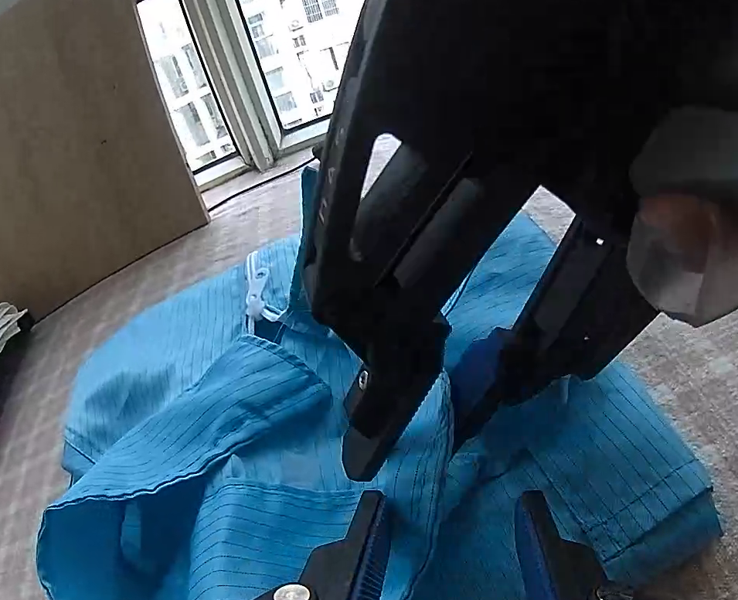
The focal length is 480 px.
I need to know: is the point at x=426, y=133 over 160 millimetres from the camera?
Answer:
nope
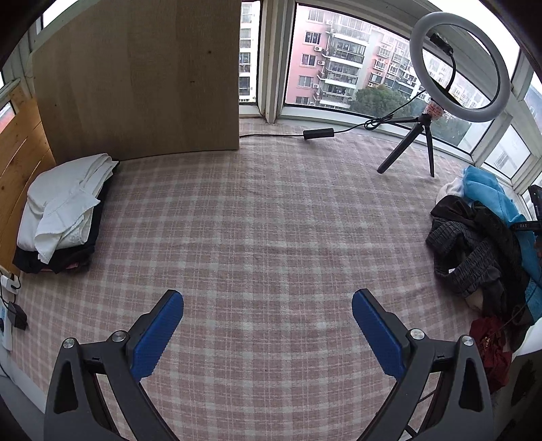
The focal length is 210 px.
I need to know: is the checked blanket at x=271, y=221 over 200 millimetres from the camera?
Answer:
yep
